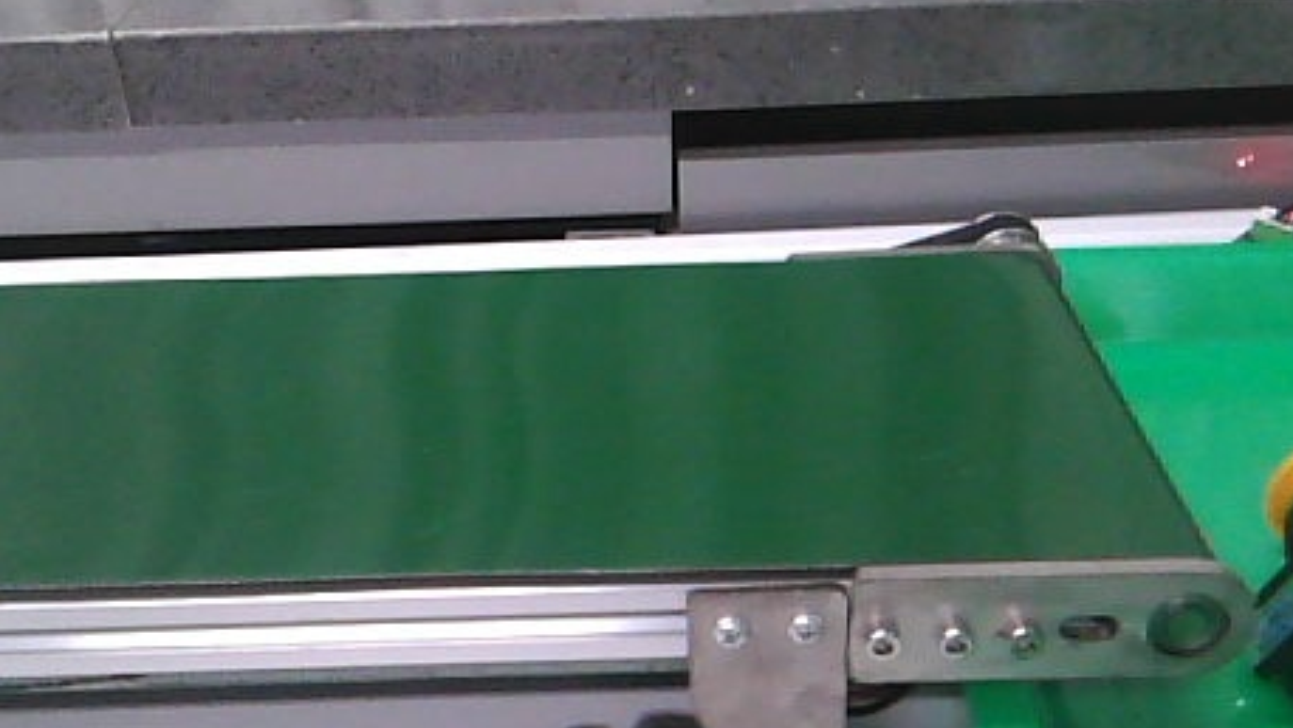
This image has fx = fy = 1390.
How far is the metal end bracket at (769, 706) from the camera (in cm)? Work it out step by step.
Real span: about 3.2 cm
Endpoints: (695, 706), (845, 706)
Span in pixels = 845 - 695 = 150 px
Depth = focal length * real span / span in pixels = 1390 * 3.2 / 150 = 29.7 cm
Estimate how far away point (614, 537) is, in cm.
30.0
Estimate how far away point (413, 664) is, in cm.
30.1
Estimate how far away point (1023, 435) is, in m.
0.328
